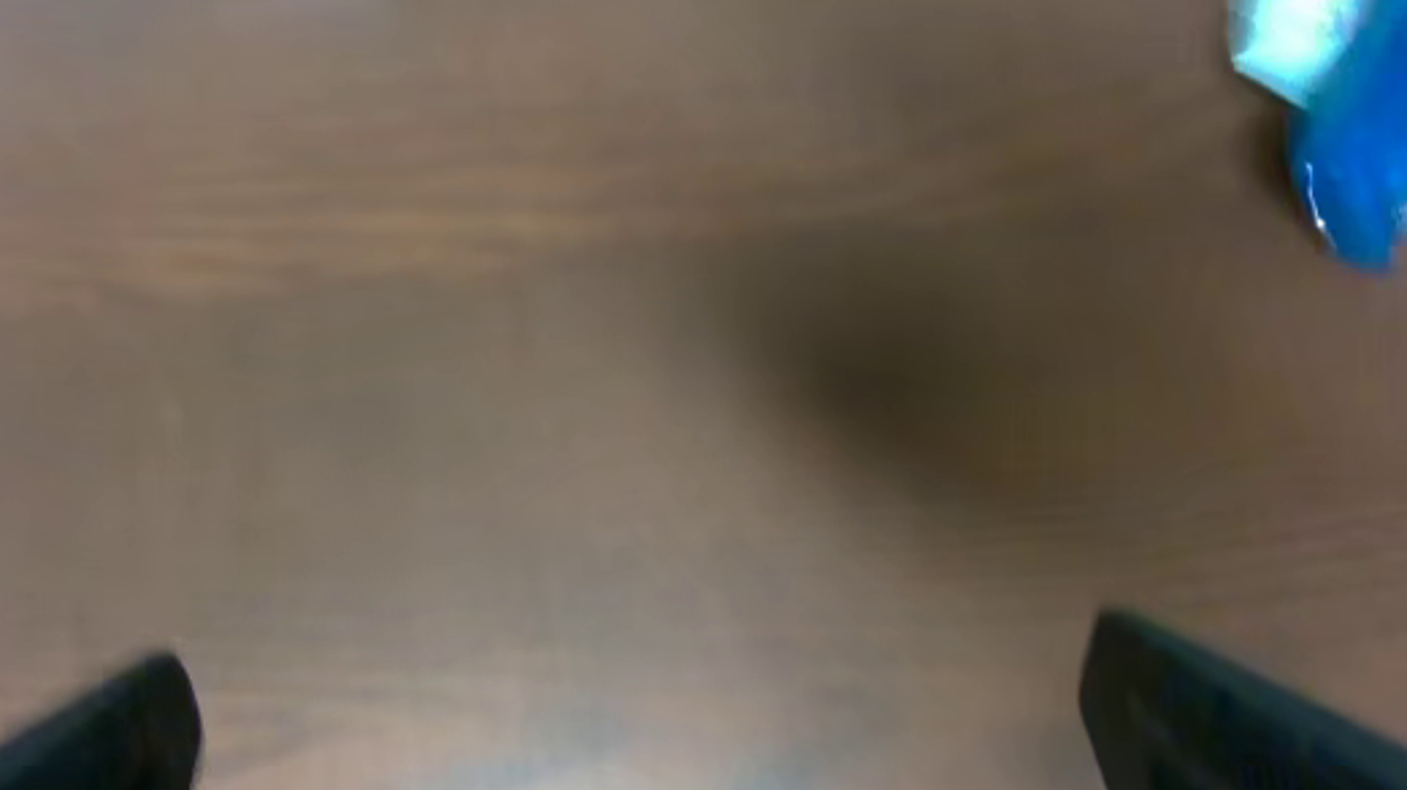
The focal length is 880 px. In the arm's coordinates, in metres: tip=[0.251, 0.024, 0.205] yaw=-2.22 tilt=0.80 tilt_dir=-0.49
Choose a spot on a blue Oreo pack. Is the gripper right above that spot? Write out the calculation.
Blue Oreo pack: at (1389, 133)
Spot straight below the gripper: (724, 711)
Gap right in the picture ≈ 0.219 m
Gap up in the picture ≈ 0.171 m
Picture right, in the arm's axes = (cos(yaw), sin(yaw)) = (cos(-2.22), sin(-2.22)) = (-0.605, -0.797)
Picture up, in the arm's axes = (-sin(yaw), cos(yaw)) = (0.797, -0.605)
Move = gap right · picture right + gap up · picture up = 0.219 · (-0.605, -0.797) + 0.171 · (0.797, -0.605) = (0.004, -0.278) m
Goal = tip + move = (0.251, 0.024) + (0.004, -0.278) = (0.255, -0.254) m
Length of the move = √(0.004² + (-0.278)²) = 0.278 m
Lined up (within 0.02 m)? 0.278 ≥ 0.02, so no
